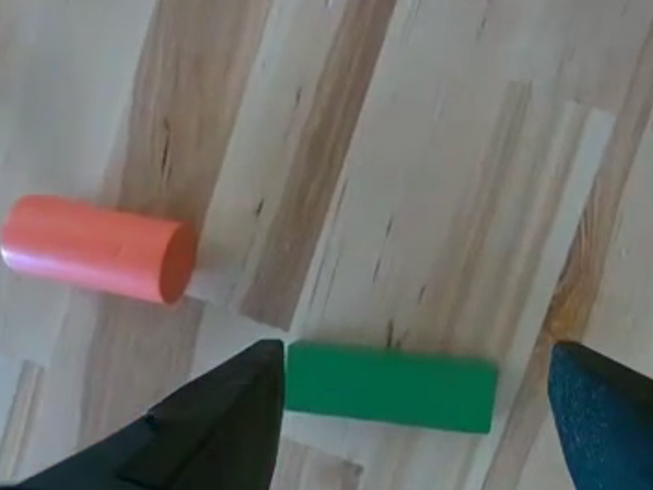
- If you stood in front of the camera looking at it, would the red cylinder located at (95, 247) be on your left? Format: JSON
- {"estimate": "no"}
- For a narrow frame that holds only half the photo, right or left, which half should go in so the red cylinder located at (95, 247) is included? Format: JSON
- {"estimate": "left"}
